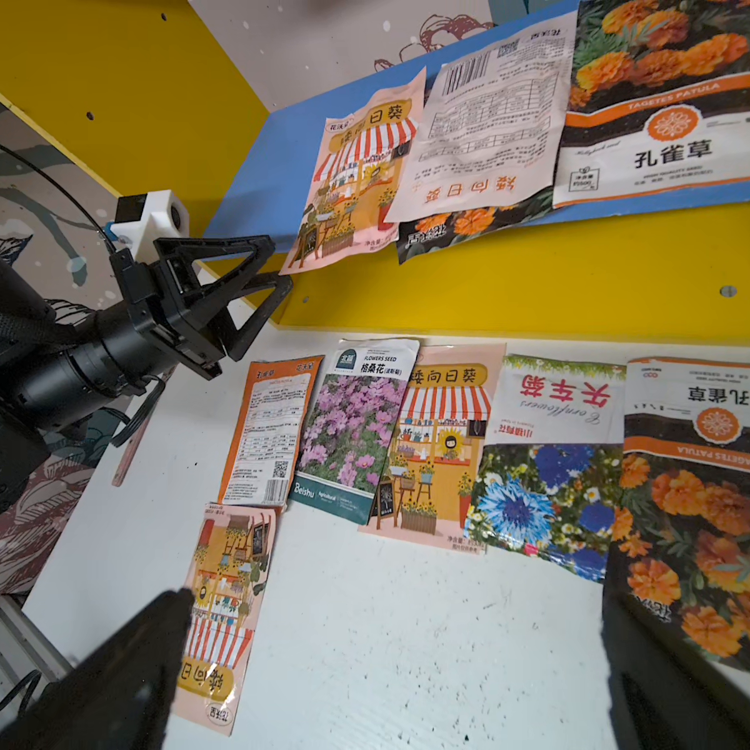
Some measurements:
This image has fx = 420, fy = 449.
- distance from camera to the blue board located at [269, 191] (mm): 427
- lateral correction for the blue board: left
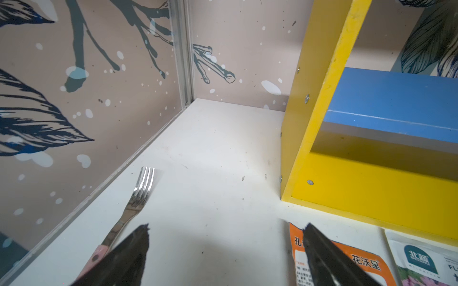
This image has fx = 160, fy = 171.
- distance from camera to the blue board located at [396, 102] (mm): 170
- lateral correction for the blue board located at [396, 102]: right
